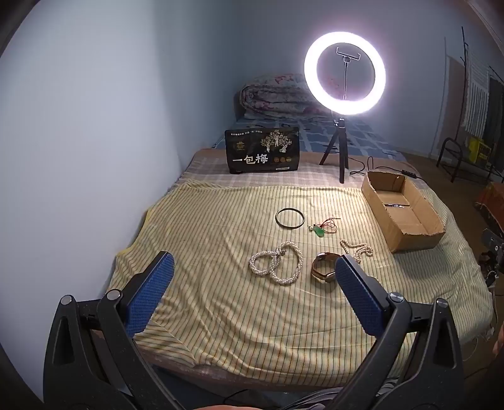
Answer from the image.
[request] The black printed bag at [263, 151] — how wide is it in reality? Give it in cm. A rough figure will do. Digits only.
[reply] 14
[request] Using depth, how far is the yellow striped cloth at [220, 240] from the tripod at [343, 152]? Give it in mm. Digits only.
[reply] 458
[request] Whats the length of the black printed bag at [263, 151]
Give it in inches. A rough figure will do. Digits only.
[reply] 9
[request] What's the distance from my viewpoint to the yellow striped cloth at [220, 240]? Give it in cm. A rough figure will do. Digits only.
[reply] 41
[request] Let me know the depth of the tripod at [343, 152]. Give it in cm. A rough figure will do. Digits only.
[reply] 56
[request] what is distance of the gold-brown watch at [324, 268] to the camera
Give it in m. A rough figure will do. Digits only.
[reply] 0.34
